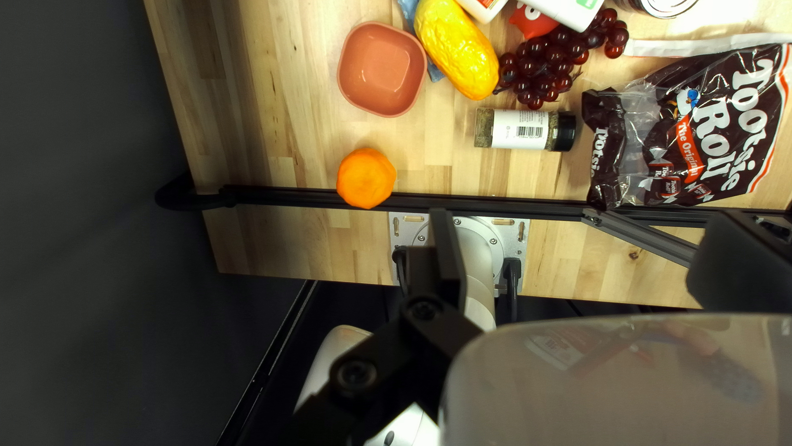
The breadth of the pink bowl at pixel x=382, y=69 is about 9 cm.
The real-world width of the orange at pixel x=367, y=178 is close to 7 cm.
